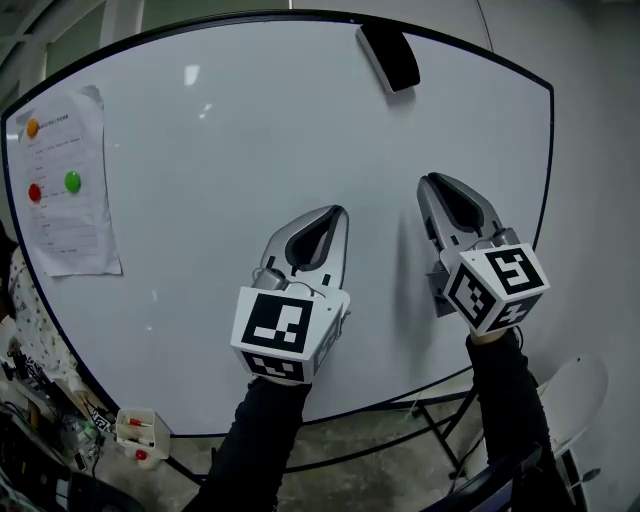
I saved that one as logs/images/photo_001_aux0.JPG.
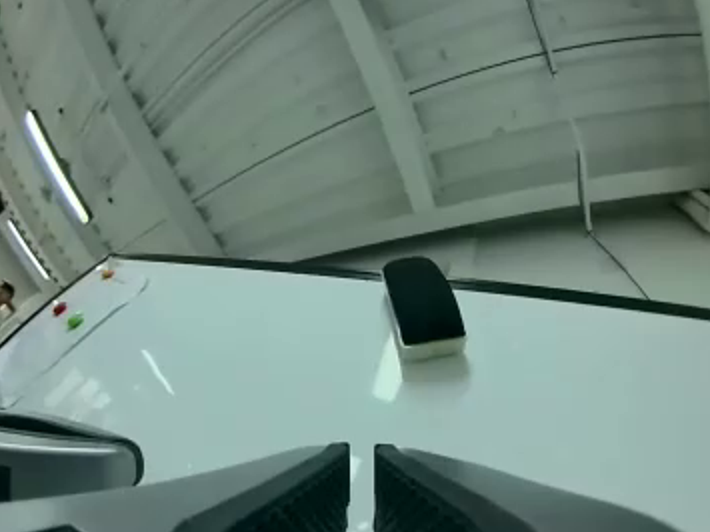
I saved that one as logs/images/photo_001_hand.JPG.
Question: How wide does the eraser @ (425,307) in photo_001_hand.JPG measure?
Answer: 5.7 centimeters

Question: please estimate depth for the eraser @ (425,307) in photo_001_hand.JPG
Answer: 24.1 centimeters

